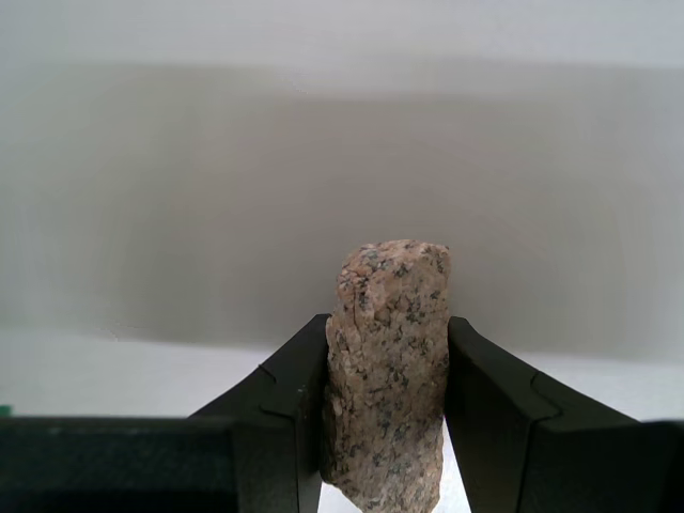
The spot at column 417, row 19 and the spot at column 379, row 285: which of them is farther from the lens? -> the spot at column 417, row 19
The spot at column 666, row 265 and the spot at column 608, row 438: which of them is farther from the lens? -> the spot at column 666, row 265
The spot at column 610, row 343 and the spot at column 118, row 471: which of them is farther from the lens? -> the spot at column 610, row 343
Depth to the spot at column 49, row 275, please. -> roughly 11.7cm
